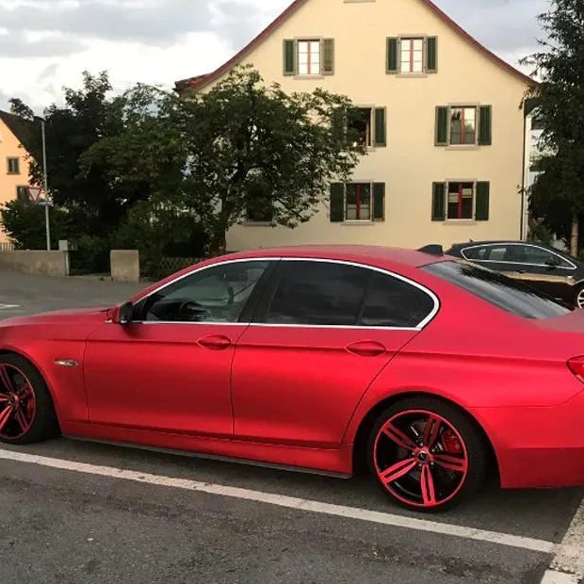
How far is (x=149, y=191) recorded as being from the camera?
24.3 meters

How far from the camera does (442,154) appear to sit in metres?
29.3

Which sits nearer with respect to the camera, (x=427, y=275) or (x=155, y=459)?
(x=427, y=275)

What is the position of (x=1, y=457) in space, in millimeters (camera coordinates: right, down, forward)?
(-1974, 1122, 4964)

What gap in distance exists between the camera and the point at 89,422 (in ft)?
15.8

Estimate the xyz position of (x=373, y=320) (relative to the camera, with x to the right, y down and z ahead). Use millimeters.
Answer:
(460, 161, 4071)

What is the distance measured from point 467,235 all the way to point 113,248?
46.8 feet

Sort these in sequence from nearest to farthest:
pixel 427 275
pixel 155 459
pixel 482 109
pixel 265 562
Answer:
pixel 265 562 → pixel 427 275 → pixel 155 459 → pixel 482 109

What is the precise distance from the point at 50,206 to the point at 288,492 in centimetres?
2587

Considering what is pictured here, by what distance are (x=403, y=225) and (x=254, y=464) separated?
26.2 metres

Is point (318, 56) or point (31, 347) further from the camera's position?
point (318, 56)

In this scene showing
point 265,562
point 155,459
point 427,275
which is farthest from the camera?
point 155,459

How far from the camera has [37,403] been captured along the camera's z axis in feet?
16.5

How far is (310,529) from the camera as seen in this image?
3.79 m

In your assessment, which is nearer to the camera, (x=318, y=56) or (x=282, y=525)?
(x=282, y=525)

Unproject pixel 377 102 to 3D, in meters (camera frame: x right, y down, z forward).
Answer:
(3.48, -7.75, 29.17)

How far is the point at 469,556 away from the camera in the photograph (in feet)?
11.4

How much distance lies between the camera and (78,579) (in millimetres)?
3265

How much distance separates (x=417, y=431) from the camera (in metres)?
3.92

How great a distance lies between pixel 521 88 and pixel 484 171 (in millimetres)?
3612

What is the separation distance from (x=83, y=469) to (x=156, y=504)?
2.72 feet

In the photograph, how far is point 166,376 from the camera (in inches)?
176

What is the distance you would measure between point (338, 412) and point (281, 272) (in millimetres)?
948
